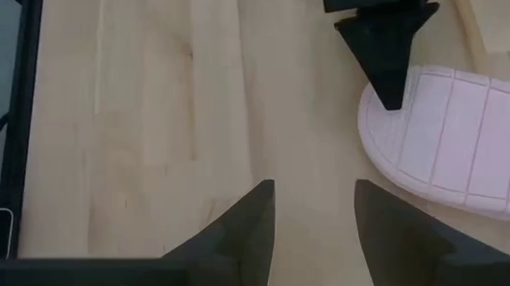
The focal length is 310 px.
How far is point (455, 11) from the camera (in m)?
0.309
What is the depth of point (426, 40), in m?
0.300
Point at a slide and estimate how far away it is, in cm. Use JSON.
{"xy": [484, 149], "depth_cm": 21.8}
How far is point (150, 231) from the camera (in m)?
0.256
